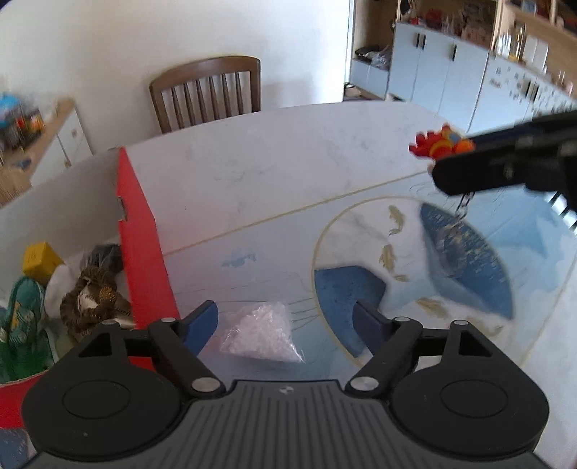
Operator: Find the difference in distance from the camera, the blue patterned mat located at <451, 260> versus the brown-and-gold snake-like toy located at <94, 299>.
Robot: The offset in depth of the blue patterned mat located at <451, 260> relative to the brown-and-gold snake-like toy located at <94, 299> is 8.4 centimeters.
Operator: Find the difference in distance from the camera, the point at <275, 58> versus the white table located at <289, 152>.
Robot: The offset in depth of the point at <275, 58> relative to the white table located at <289, 152> is 61.4 centimeters.
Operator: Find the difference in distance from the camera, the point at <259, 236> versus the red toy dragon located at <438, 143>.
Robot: The offset in depth of the point at <259, 236> relative to the red toy dragon located at <438, 143> is 17.4 centimeters.
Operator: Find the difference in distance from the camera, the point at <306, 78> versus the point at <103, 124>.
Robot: The offset in depth of the point at <306, 78> relative to the point at <103, 124> is 29.6 centimeters.
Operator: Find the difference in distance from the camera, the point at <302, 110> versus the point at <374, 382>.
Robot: The offset in depth of the point at <302, 110> relative to the point at <374, 382> is 45.0 centimeters.
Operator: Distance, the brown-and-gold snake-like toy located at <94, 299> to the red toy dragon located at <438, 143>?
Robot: The segment joining the brown-and-gold snake-like toy located at <94, 299> and the red toy dragon located at <438, 143> has a length of 26.3 centimeters.
